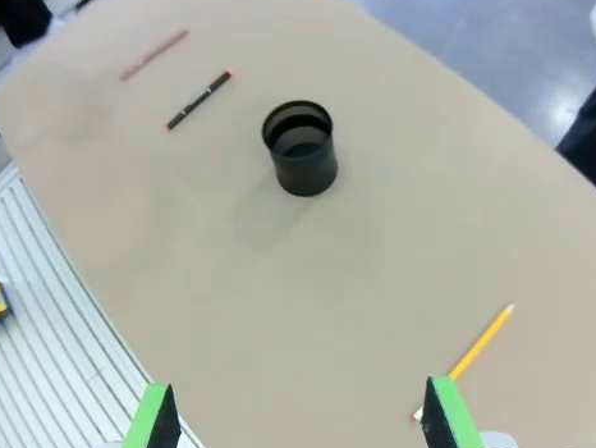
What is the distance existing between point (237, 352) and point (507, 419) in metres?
0.330

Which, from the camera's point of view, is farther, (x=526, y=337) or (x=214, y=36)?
(x=214, y=36)

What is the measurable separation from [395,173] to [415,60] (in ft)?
0.665

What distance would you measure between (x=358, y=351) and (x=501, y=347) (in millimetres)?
172

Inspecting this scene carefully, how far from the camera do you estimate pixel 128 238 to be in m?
0.613

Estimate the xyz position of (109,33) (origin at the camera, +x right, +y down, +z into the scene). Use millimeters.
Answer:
(-357, -368, 788)

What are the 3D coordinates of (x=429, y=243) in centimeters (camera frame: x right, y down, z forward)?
(16.1, 2.3, 55.7)

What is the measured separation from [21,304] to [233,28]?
0.625m

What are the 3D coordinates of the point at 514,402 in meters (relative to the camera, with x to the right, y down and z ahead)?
(0.253, 0.203, 0.470)

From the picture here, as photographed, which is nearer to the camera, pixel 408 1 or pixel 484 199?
pixel 484 199

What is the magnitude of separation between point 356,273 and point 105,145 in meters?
0.434

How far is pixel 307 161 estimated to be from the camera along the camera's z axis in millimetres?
522

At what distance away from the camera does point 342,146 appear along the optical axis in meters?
0.623

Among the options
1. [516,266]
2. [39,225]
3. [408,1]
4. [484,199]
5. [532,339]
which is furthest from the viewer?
[408,1]

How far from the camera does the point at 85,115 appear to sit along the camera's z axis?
2.342 feet

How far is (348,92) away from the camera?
657 millimetres

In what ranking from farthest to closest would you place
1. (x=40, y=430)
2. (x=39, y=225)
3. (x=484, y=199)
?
(x=39, y=225)
(x=40, y=430)
(x=484, y=199)

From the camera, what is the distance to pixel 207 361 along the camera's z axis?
1.757 feet

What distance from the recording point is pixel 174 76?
0.716m

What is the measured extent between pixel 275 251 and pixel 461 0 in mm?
2010

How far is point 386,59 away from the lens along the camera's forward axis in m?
0.673

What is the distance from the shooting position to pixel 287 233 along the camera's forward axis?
58.6 cm

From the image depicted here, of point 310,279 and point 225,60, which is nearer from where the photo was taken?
point 310,279
